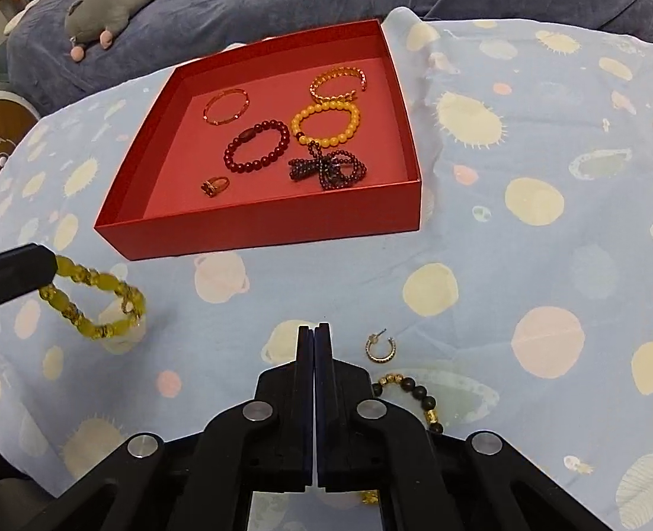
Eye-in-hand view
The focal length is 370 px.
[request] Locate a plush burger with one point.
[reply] Not in this picture
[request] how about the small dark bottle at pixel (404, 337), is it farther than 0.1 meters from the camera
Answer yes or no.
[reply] Small dark bottle not visible
[request] Give a pixel on the red tray, and its distance along the optical axis in m.
[reply] (253, 227), 0.241 meters
[request] what depth is the surface at (20, 111) at
[reply] 0.862 meters
